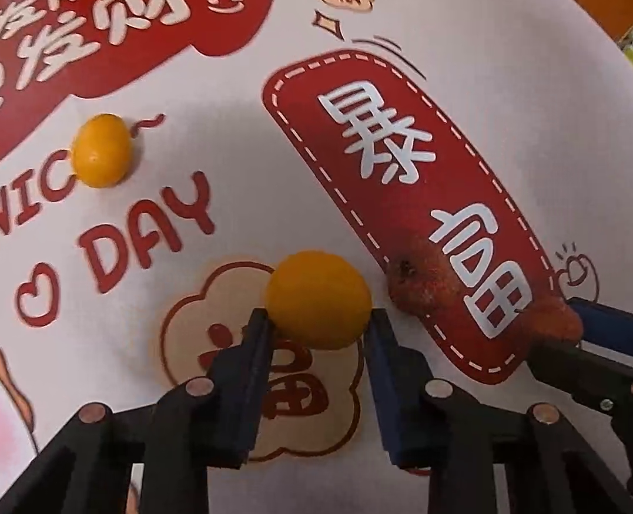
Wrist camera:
The camera is separated from pixel (224, 301) by 6 inches.
The segment joining pixel (389, 503) and pixel (71, 257) has a length of 7 inches.
Measured from the camera, pixel (436, 78) is 8 inches away.
The camera sees pixel (184, 341) at a depth of 6 inches.
Pixel (110, 415) lies at roughly 3 inches from the camera.
The depth of pixel (389, 503) is 5 inches.
